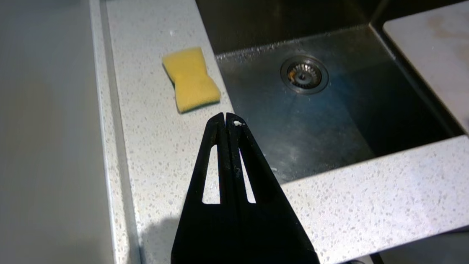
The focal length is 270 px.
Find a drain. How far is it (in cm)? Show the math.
Location: (304, 74)
Edges: (281, 74), (327, 74)
Size in pixels = 327 − 281 = 46 px
True size ≈ 11.5 cm
Depth = focal length × true size ÷ size in pixels = 270 × 11.5 ÷ 46 = 67.5 cm
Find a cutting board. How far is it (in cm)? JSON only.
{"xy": [429, 34], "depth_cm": 43.4}
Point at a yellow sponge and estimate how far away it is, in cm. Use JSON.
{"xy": [196, 90], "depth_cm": 40.1}
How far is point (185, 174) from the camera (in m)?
0.369
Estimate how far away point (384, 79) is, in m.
0.665
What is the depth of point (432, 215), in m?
0.317
